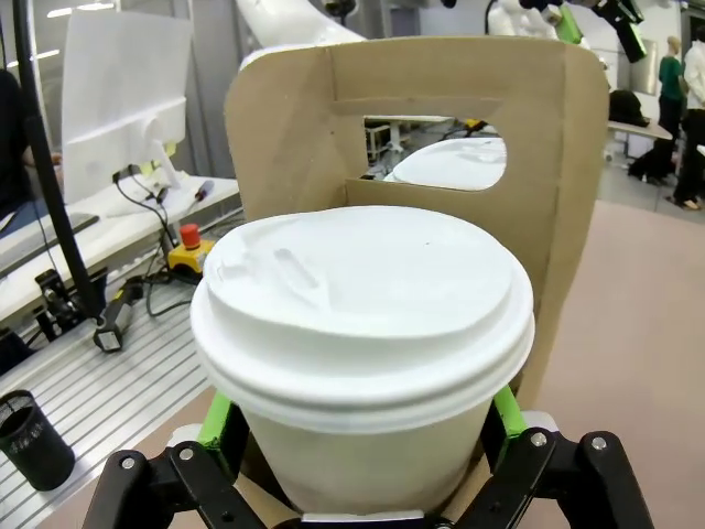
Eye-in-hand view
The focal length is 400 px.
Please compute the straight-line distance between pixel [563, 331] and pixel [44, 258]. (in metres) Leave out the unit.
0.922
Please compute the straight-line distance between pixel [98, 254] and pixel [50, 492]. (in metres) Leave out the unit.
0.466
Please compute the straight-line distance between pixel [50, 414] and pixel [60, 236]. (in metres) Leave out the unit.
0.274
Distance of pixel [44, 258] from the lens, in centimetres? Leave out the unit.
67.8
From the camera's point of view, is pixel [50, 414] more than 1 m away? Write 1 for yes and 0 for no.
0
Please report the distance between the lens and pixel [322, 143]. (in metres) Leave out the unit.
0.146
